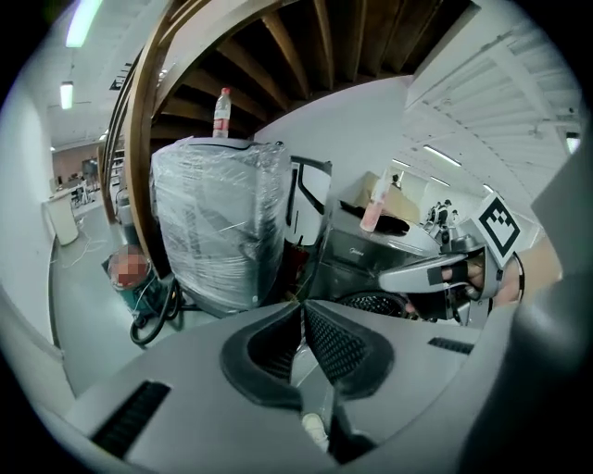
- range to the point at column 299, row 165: 1.143m
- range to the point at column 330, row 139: 1.406m
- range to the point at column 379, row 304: 0.503m
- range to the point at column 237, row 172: 0.447m
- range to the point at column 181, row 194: 0.463m
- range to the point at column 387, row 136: 1.263m
